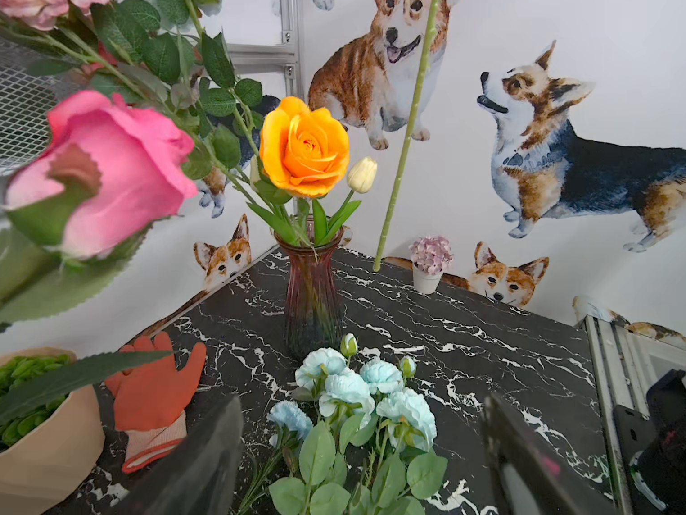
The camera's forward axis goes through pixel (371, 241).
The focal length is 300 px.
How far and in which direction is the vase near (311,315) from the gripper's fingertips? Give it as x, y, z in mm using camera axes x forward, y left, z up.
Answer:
[355, 79, -56]
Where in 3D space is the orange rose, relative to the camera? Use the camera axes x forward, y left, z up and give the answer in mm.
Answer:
[245, 47, 74]
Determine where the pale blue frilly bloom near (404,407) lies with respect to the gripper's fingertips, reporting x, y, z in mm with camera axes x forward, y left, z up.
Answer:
[278, -50, -145]
